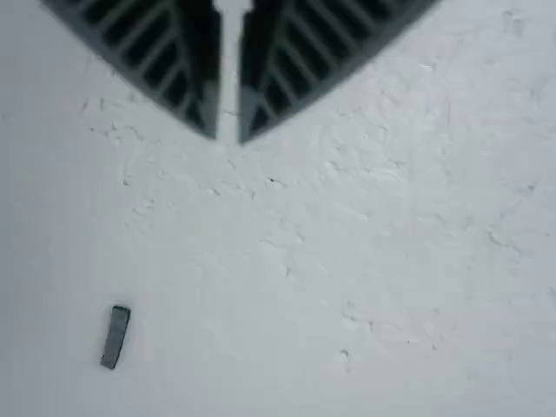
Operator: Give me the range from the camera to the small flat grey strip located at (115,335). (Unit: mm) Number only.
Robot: 302
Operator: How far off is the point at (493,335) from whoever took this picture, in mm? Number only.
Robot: 272
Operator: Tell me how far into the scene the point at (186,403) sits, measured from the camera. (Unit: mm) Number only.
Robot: 283
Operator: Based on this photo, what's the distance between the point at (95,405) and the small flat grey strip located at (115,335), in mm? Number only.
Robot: 50
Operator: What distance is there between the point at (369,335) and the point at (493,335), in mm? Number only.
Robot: 83
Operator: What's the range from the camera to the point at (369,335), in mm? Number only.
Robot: 281
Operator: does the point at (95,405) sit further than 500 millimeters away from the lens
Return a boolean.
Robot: false
